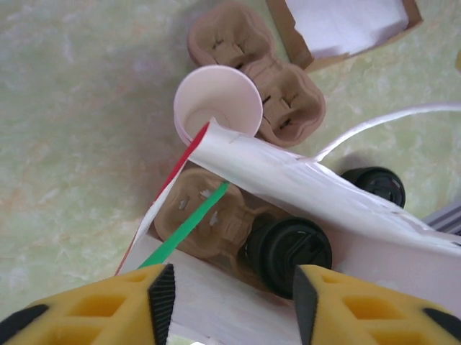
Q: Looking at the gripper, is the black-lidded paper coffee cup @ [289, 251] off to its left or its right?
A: The answer is right.
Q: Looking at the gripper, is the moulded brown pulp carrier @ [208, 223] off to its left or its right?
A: The answer is left.
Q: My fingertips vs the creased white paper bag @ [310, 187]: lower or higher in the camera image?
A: The fingertips are lower in the camera image.
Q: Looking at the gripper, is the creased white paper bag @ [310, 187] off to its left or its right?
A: The answer is right.
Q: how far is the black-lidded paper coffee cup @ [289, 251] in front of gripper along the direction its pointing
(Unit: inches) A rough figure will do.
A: Approx. 6 inches.
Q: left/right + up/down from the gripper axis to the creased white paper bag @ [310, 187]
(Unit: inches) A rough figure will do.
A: The sideways and vertical offset from the gripper's axis to the creased white paper bag @ [310, 187] is 2 inches right and 2 inches down.
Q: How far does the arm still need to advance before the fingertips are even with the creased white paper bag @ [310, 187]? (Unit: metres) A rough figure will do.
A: 0.12 metres or so.
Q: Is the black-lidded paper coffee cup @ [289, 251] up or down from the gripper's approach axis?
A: You'd move down.
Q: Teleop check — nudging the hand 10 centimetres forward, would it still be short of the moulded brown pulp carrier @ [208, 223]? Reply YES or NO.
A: YES
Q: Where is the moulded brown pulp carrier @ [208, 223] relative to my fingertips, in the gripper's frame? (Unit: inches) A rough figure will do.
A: Move 1 inch to the left, 7 inches down and 10 inches forward.
